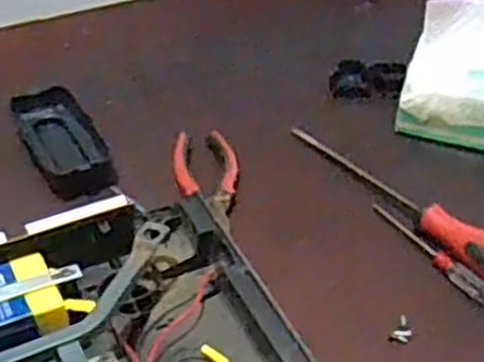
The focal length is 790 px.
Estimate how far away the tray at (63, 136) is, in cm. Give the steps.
Endpoints: (35, 92), (92, 196)
True size: about 9.6 cm
Size in the image = sqrt((92 - 35)^2 + (196 - 92)^2) = 119 px
Distance = focal length * true size / size in the image = 790 * 9.6 / 119 = 63.7 cm
